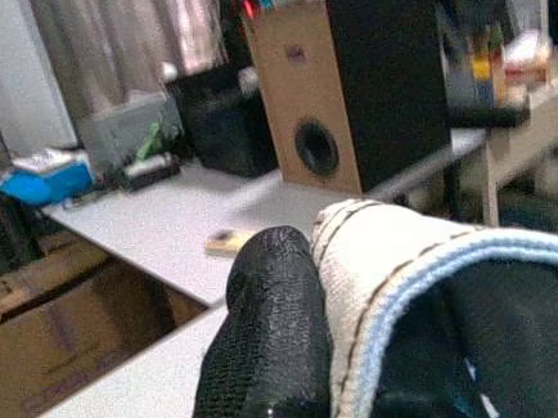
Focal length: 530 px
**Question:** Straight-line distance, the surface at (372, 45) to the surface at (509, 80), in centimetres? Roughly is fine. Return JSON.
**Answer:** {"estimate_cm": 61}

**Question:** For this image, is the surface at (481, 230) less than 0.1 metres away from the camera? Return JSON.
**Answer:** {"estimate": true}

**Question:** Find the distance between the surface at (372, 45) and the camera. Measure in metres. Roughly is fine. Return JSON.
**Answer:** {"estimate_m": 0.87}

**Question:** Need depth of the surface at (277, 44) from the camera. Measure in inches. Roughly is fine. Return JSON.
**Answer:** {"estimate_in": 37}

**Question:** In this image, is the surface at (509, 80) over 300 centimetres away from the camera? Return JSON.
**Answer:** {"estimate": false}

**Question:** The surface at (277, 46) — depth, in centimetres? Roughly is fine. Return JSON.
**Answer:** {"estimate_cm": 94}

